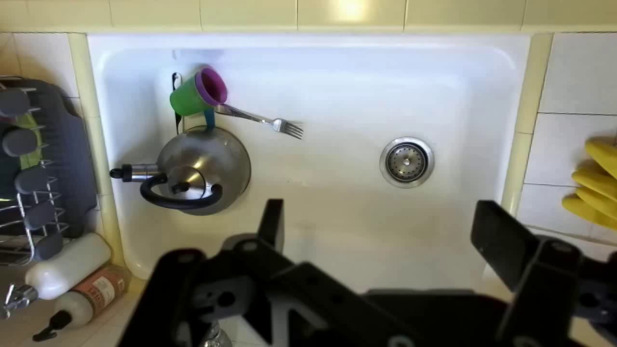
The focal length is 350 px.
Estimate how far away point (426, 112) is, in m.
0.70
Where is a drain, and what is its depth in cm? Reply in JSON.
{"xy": [406, 160], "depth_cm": 74.5}
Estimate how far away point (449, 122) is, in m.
0.70
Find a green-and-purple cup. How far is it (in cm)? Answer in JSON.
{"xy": [200, 94], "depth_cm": 70.7}
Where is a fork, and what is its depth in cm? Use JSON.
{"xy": [283, 126], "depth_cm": 76.3}
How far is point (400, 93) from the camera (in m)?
0.70
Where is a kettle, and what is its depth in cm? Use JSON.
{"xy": [200, 171], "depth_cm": 70.2}
